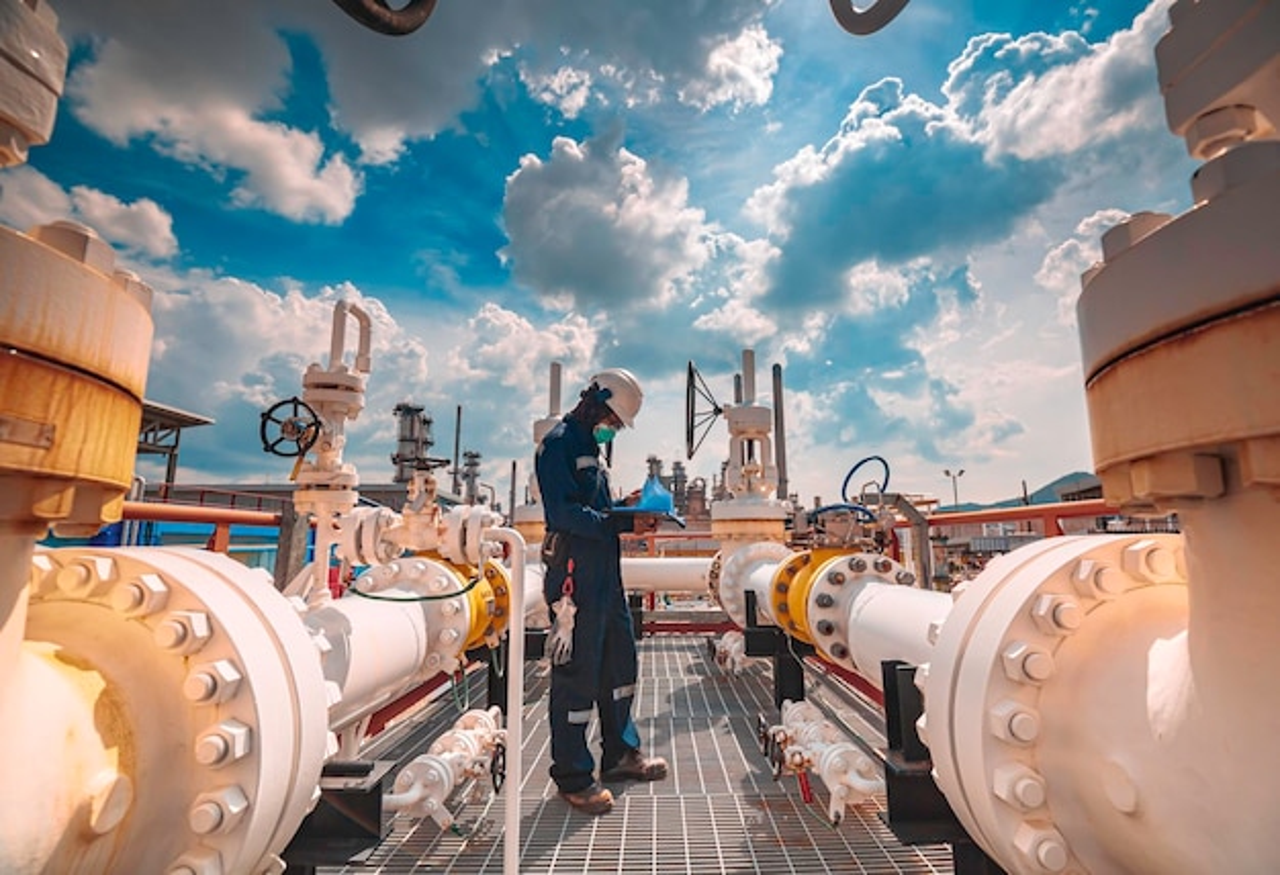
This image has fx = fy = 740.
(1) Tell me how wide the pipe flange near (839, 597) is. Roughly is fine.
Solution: 0.4 m
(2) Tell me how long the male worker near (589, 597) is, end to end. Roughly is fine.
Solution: 1.8 m
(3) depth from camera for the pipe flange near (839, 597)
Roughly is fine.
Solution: 3.0 m
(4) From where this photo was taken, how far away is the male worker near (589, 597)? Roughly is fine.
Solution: 3.0 m
